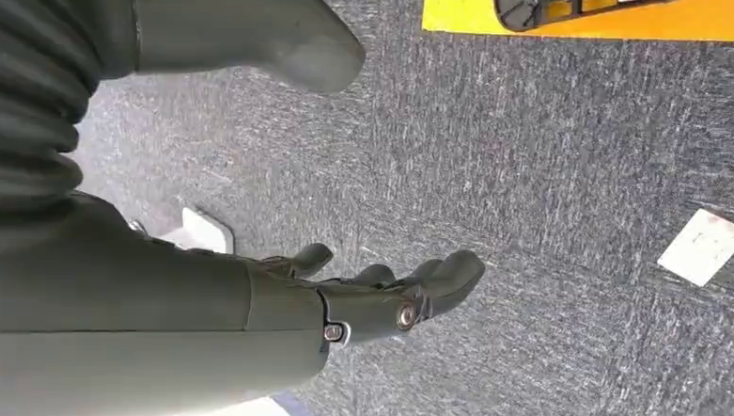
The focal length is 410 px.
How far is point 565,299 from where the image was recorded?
57.7cm

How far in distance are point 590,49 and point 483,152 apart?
0.187 metres

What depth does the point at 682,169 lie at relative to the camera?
1.483 feet

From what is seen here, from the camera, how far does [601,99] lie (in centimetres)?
48.8

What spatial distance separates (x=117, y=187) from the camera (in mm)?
1669

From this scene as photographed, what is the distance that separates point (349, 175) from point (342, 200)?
59 mm

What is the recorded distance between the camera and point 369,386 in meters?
0.915

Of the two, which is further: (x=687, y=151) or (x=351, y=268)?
(x=351, y=268)

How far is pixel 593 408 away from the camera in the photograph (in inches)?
23.17

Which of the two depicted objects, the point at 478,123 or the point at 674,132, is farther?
the point at 478,123

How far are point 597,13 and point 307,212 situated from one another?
63.9 centimetres

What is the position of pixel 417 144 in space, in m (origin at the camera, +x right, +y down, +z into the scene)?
(0.084, -0.105, 0.675)

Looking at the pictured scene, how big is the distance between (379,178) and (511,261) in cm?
27.3

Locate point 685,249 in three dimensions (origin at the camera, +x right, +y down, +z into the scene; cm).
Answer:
(37.2, 4.9, 46.7)

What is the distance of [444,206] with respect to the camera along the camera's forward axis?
2.203 ft

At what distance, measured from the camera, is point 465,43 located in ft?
1.911

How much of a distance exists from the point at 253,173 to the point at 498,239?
2.068ft

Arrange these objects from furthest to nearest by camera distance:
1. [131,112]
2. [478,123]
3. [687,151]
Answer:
[131,112] → [478,123] → [687,151]

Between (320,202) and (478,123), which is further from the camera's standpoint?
(320,202)

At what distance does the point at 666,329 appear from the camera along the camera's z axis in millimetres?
502

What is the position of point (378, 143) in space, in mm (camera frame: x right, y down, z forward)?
(20, -115, 729)

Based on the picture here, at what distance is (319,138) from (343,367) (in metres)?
0.536

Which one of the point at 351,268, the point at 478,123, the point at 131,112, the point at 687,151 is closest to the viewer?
the point at 687,151
